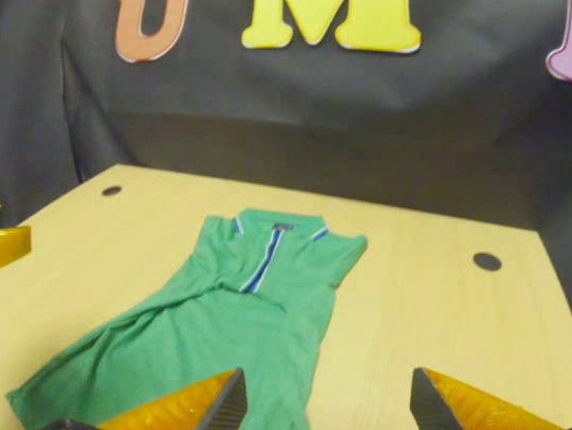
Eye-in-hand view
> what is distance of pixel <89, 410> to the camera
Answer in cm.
26.2 cm
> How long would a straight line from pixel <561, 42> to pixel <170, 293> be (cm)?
73.7 cm
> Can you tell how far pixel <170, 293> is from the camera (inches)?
17.2 in
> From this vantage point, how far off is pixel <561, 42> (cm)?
33.2 cm
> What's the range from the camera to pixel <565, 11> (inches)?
11.6 in
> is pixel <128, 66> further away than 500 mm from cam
yep
